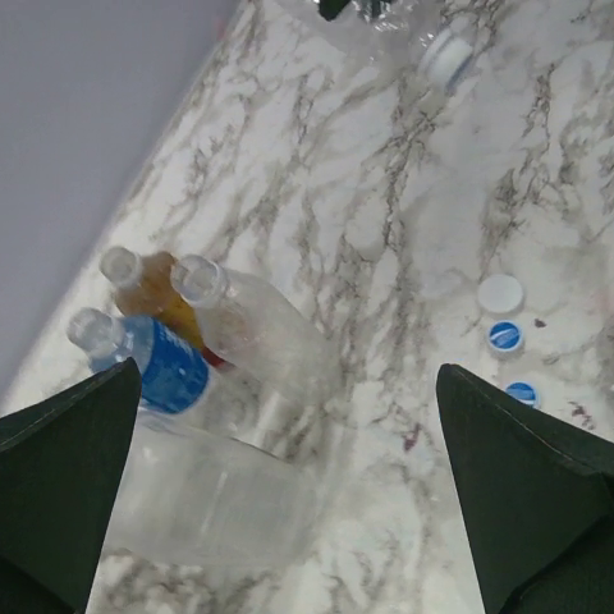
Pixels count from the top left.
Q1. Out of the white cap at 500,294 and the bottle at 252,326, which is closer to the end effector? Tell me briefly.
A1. Go with the bottle.

